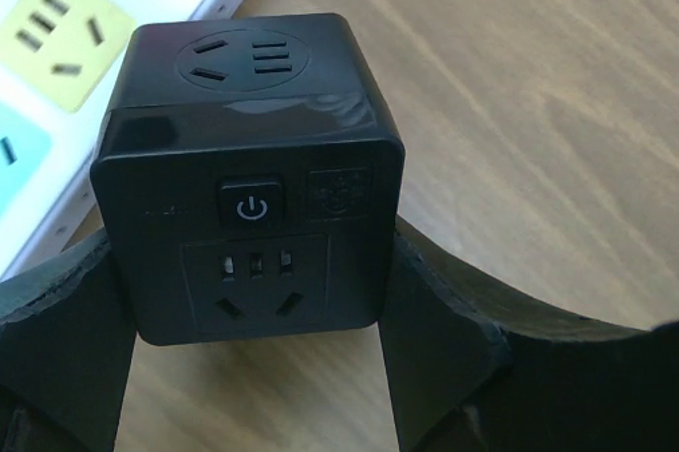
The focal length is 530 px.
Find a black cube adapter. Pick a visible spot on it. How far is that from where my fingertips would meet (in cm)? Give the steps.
Where the fingertips would meet: pixel (260, 220), depth ≈ 14.9 cm
Black cube adapter: pixel (249, 190), depth ≈ 10.1 cm
Forward = object depth - fingertip depth = 10.1 - 14.9 = -4.8 cm
Right of the fingertips ≈ 0.0 cm
Down from the fingertips ≈ -1.2 cm
Distance = √(forward² + right² + down²) = √((-4.8)² + 0.0² + (-1.2)²) = 4.9 cm
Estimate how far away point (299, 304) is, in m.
0.124
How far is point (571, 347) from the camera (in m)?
0.046
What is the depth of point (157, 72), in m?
0.118
